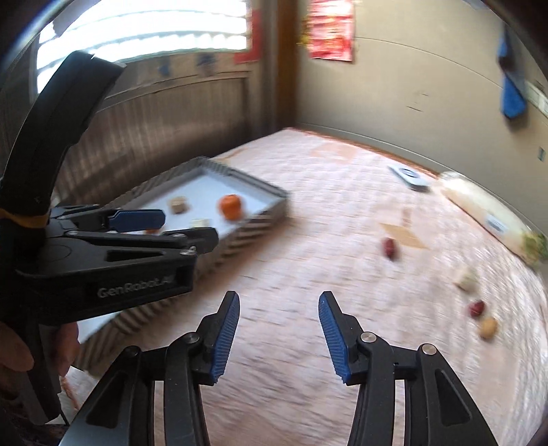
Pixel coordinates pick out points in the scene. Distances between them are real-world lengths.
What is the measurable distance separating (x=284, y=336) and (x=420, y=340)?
0.444 ft

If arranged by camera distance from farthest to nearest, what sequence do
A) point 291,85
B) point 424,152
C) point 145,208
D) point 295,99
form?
point 295,99 → point 291,85 → point 424,152 → point 145,208

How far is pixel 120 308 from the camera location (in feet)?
0.199

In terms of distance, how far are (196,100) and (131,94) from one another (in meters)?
0.195

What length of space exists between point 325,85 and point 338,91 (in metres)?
0.057

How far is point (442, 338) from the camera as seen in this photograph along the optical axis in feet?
0.496

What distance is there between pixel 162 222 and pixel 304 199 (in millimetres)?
213

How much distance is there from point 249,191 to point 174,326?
8.62 inches

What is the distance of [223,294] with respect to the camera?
19.9cm

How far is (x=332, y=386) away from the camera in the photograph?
5.34 inches

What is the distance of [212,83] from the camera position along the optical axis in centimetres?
45.3

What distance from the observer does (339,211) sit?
297 millimetres

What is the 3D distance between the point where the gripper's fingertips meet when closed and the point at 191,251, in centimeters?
6.4

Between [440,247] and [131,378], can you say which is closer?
[131,378]

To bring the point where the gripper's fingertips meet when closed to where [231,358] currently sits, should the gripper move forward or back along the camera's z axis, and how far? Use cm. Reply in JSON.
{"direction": "forward", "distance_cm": 2.5}

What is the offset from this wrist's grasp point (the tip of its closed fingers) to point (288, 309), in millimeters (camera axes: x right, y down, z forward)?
(11, 25, 60)

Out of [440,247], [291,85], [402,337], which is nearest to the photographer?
[402,337]

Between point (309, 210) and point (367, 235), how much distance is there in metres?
0.089

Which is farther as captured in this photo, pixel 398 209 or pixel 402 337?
pixel 398 209

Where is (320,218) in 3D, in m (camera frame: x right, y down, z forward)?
(0.062, -0.035, 0.284)

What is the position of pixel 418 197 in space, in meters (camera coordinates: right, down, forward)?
(0.283, -0.092, 0.341)

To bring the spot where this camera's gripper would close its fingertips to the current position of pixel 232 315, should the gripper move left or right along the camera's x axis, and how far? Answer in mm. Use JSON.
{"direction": "left", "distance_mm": 23}

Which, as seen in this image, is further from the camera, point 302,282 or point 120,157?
point 120,157

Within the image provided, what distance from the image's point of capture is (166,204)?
0.312 meters

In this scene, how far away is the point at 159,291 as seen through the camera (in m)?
0.076

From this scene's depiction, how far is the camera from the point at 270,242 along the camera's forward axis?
0.251 m

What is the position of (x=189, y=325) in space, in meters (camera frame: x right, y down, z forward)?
(-0.079, 0.075, 0.173)
